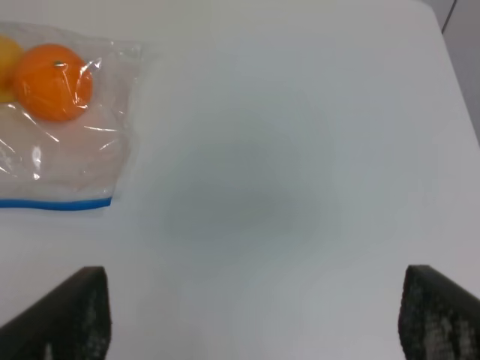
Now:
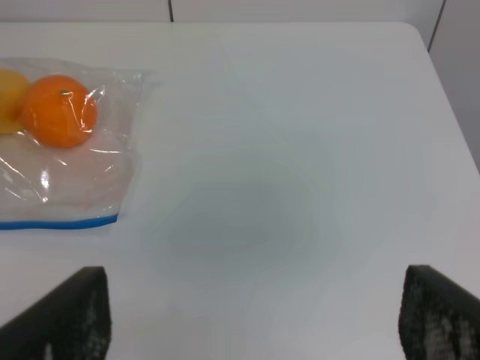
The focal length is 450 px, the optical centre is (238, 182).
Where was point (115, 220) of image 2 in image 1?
[109, 203]
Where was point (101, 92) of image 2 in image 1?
[97, 65]
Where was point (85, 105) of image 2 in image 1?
[80, 78]
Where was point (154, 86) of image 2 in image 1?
[154, 60]
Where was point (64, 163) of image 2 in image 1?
[57, 140]
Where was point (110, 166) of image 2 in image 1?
[105, 145]
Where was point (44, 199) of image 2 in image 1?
[36, 177]
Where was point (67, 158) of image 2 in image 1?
[59, 134]
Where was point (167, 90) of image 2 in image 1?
[167, 64]
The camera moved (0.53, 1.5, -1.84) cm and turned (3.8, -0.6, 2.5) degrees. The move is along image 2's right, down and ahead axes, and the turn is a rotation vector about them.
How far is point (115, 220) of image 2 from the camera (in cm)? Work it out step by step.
In image 1: (109, 203)
Lens distortion: small
With the camera's turn undone = (109, 203) rotated by (-3.8, 0.6, -2.5) degrees = (115, 238)
Parallax in y = 238 - 220 = 18 px
Pixels from centre = 238 - 182 = 56 px
Depth = (focal length · move down - pixels from centre · move ahead) / parallax = (450 · 1.5 - 56 · (-1.84)) / 18 = (675 - (-103.04)) / 18 = 778.04 / 18 = 43.2 cm
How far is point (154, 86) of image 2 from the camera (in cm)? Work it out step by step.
In image 1: (154, 60)
Lens distortion: small
With the camera's turn undone = (154, 60) rotated by (-3.8, 0.6, -2.5) degrees = (156, 95)
Parallax in y = 95 - 86 = 9 px, too small to triangulate
Estimated depth ≈ 56.5 cm
